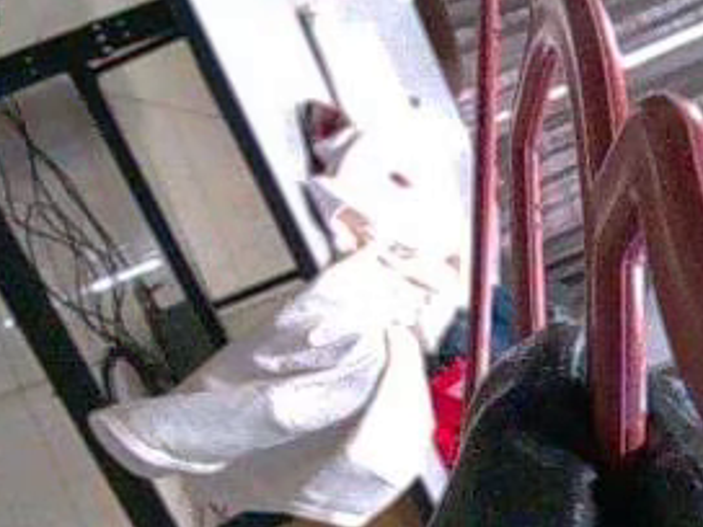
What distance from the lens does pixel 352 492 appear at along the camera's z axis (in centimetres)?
73.9

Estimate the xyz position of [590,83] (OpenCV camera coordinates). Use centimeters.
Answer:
(2.1, -1.6, 9.0)

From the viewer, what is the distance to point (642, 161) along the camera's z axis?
6.8 centimetres

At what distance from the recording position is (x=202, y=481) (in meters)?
0.781

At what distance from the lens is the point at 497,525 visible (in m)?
0.066

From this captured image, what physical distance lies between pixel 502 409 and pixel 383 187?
2.496 feet

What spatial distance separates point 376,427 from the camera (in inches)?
29.03

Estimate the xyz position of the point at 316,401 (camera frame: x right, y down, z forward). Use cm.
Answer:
(-2.2, 9.5, 72.9)

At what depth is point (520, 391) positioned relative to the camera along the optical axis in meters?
0.079

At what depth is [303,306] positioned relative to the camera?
28.58 inches

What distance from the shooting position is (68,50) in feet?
2.724

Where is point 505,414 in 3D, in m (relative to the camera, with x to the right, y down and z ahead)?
(0.011, 0.011, 0.076)

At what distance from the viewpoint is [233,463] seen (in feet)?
2.489

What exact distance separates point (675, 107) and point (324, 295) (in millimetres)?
662
